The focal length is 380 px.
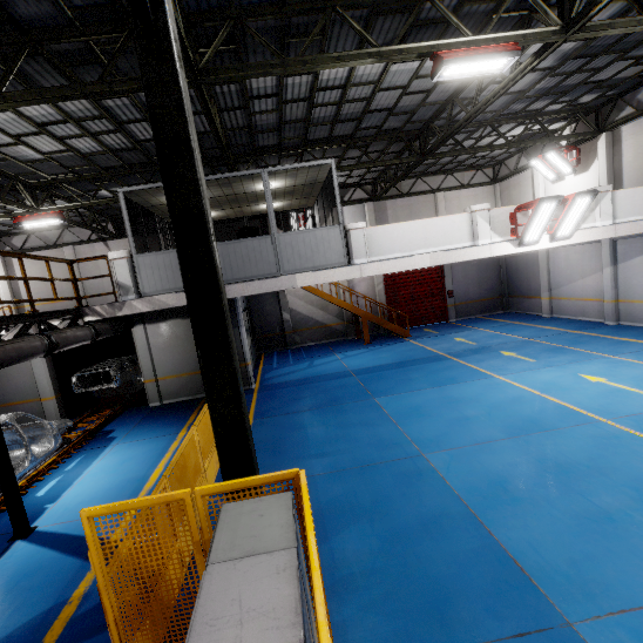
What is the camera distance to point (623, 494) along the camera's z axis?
5.80 metres

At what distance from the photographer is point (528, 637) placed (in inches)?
150

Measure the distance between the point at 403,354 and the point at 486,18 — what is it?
38.5 feet

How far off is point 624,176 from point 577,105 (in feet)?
11.2

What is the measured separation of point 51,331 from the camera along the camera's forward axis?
8.24 m

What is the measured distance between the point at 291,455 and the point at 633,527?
6.05 meters

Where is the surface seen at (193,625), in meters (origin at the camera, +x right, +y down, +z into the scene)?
(-0.70, 1.65, 1.94)

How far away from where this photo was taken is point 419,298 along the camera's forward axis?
24133 millimetres

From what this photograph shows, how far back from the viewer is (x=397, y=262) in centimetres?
1129

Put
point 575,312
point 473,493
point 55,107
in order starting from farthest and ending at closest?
1. point 575,312
2. point 55,107
3. point 473,493

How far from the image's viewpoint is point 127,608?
3.32m

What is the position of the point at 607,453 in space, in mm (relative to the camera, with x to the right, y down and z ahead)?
(5223, 2438, 6978)

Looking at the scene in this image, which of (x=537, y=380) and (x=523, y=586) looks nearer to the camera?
(x=523, y=586)

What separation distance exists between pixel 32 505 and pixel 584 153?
23495 millimetres

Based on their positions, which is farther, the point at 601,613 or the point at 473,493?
the point at 473,493

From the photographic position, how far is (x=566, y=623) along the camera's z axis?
390cm

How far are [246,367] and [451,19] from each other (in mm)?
12077

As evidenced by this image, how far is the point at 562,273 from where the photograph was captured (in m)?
19.7

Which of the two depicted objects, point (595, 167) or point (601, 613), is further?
point (595, 167)

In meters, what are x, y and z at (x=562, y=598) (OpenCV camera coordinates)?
(2.70, 3.13, 4.19)

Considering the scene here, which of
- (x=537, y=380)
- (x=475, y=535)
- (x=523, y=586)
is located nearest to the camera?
(x=523, y=586)

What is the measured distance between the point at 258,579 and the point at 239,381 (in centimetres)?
282

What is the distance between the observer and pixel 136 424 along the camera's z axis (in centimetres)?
1266
